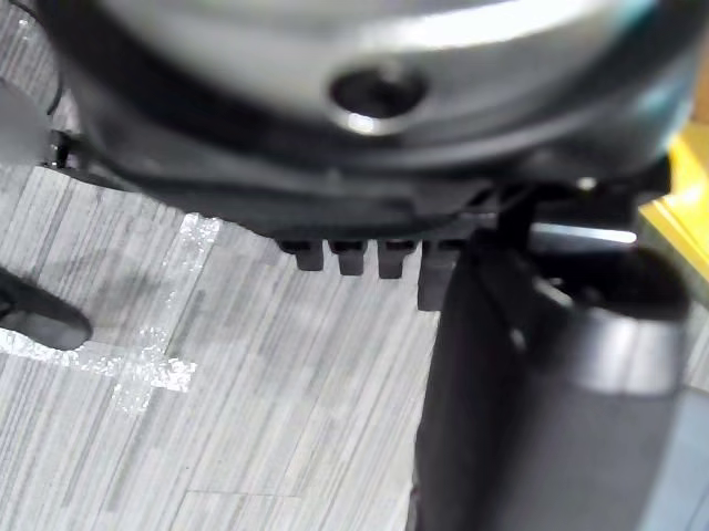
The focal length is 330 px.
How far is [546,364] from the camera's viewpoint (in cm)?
3.9

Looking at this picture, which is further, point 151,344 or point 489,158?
point 151,344

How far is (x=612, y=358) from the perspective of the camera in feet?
0.122

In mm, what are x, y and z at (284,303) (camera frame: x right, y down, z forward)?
(-156, 36, 609)

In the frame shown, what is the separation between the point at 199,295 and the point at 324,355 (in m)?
0.249

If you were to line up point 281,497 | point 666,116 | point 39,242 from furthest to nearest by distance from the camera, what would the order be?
point 281,497 > point 39,242 > point 666,116

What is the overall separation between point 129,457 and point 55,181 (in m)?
0.476

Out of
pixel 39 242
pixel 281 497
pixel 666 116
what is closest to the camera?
pixel 666 116

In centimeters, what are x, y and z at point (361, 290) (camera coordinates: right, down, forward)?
(-1.5, 1.3, 64.7)

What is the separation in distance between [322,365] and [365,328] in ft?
0.365

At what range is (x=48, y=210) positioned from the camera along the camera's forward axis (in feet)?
1.648

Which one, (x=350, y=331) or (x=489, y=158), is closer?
(x=489, y=158)

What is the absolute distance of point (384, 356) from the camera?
27.13 inches

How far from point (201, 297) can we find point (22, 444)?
37.8 centimetres

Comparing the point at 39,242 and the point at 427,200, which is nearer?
the point at 427,200

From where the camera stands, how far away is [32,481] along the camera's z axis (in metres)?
0.552

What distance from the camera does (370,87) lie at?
1.61 inches

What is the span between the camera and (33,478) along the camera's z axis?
1.811 ft

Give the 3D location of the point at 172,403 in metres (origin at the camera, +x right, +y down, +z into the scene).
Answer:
(-0.351, 0.213, 0.594)

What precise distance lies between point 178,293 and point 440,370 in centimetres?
59.8

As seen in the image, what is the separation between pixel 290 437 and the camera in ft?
2.204

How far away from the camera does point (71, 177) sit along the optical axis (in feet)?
1.644

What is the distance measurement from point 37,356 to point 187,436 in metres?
0.272
